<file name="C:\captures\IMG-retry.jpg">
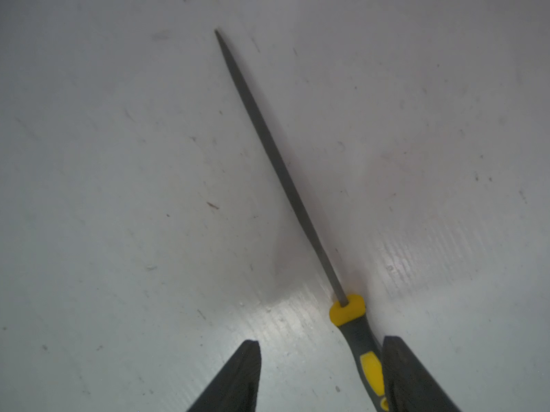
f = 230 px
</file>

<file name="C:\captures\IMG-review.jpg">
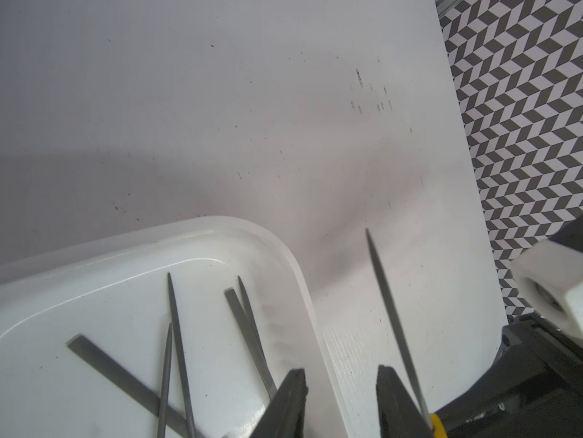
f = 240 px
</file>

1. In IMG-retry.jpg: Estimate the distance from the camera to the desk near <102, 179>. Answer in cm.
Depth: 11 cm.
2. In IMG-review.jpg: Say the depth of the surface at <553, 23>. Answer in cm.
I'd say 40 cm.
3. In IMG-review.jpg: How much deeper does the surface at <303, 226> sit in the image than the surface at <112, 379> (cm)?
Roughly 10 cm farther from the camera.
